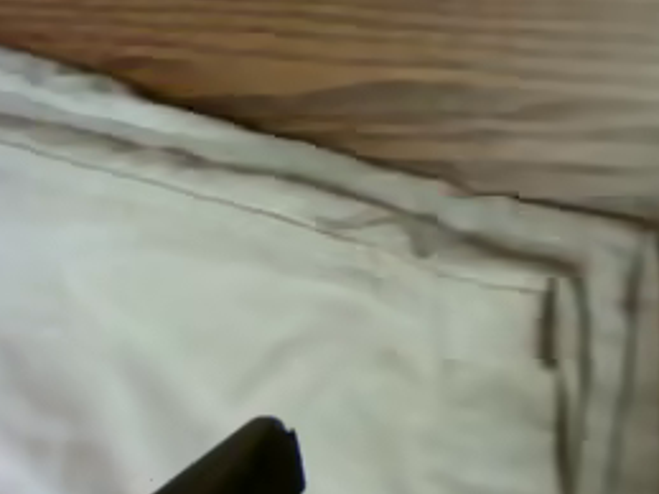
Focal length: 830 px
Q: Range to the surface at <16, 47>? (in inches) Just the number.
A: 10.6
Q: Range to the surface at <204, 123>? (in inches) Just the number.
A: 9.3
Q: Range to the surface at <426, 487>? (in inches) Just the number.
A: 8.6
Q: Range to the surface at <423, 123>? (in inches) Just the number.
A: 8.0
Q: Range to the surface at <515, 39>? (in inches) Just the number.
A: 7.3
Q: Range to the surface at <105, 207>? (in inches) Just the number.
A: 10.2
